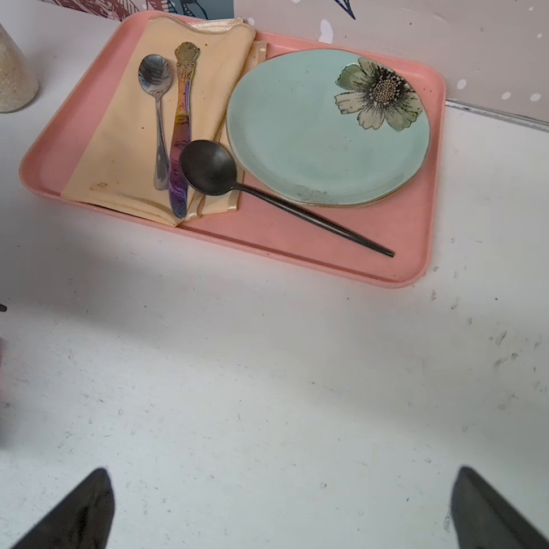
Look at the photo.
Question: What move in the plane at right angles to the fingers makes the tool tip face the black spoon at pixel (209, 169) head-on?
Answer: 0.072 m left, 0.009 m up.

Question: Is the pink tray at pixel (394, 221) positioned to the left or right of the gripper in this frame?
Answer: Right.

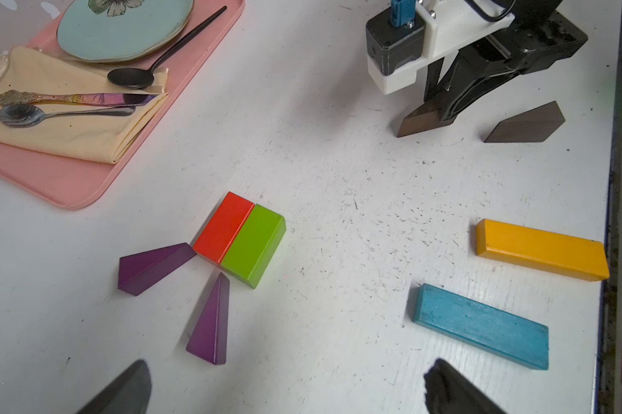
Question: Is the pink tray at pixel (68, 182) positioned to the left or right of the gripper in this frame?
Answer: Left.

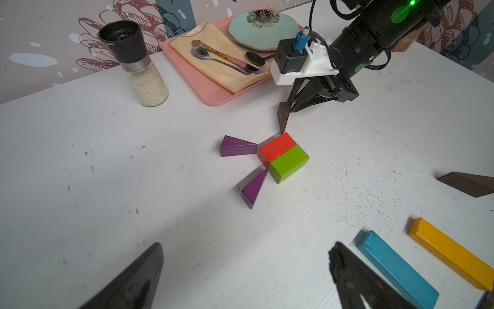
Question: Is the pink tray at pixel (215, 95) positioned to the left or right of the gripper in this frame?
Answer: Left.

